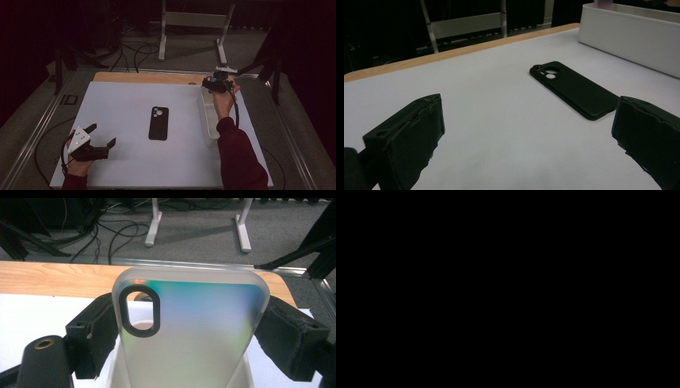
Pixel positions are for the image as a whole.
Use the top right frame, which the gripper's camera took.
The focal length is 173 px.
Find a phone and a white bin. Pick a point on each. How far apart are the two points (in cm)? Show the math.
Phone: at (574, 90), depth ≈ 29.0 cm
White bin: at (629, 35), depth ≈ 37.1 cm
Difference in the image plane ≈ 19.2 cm
Depth difference = 37.1 − 29.0 = 8.1 cm
Total distance = √(difference in the image plane² + depth difference²) = √(19.2² + 8.1²) = 20.8 cm
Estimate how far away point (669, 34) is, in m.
0.316
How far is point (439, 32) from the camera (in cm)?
157.5
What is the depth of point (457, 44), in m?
2.057
